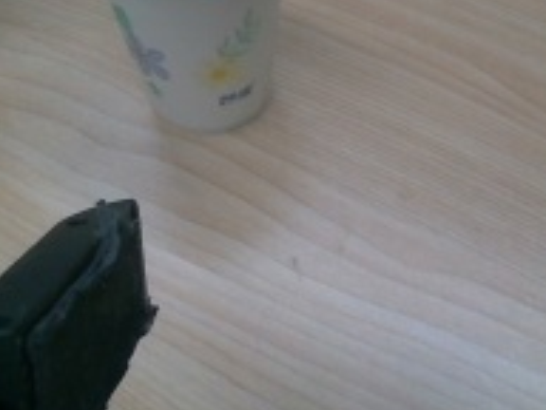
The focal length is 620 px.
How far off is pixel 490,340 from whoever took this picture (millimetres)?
Depth: 207 mm.
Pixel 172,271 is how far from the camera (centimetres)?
It's about 22.5 cm away.
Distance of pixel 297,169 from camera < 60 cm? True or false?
True
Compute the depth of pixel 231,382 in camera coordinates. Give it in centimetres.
Maybe 20.2 cm.
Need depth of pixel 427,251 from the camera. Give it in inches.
Maybe 8.9 in.
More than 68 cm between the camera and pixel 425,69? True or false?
False
